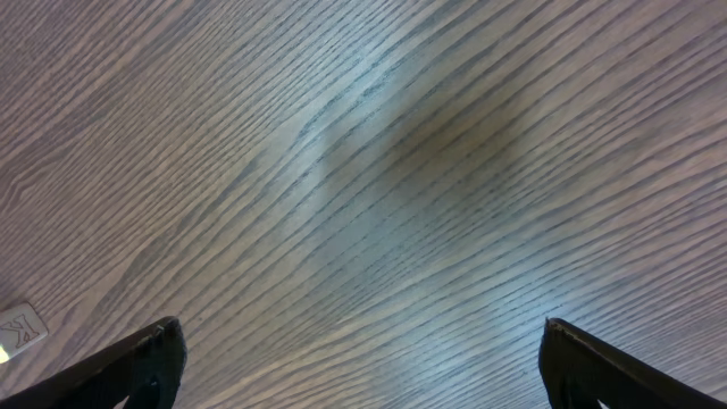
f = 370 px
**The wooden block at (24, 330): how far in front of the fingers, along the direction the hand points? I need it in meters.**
Roughly 0.134 m.

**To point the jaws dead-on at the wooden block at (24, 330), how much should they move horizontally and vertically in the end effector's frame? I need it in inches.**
9.8 in left, 5.0 in down.

